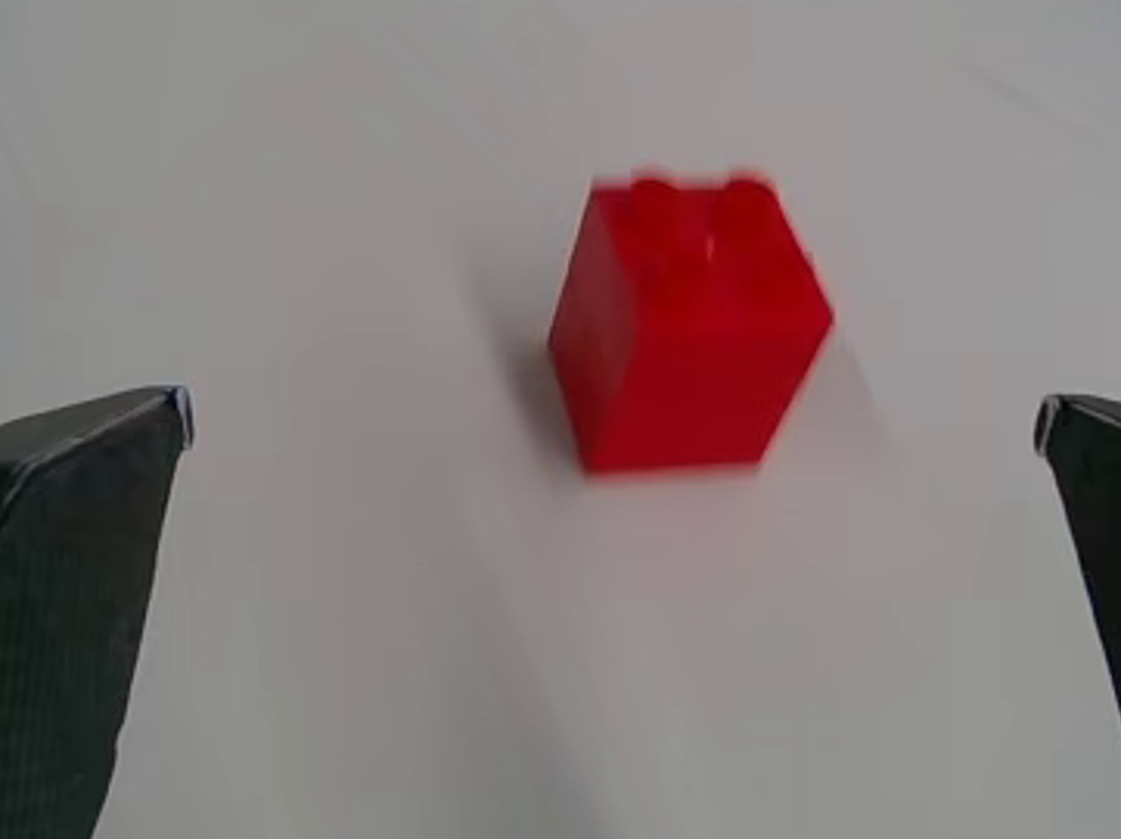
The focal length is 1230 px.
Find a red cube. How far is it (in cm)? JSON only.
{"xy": [690, 327], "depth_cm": 17.6}
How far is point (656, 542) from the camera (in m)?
0.19
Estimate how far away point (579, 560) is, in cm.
18.6
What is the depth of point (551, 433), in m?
0.20
